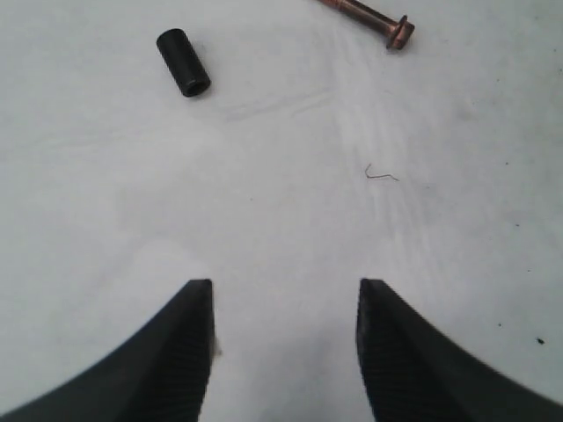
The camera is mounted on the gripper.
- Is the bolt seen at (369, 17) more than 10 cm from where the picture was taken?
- Yes.
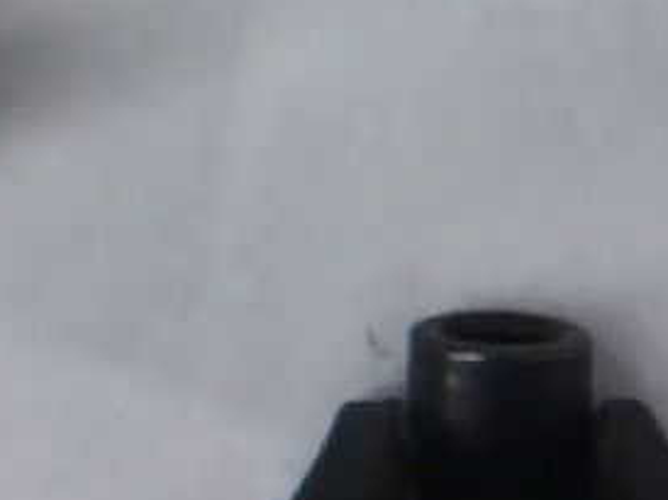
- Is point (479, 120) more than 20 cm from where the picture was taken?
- No.
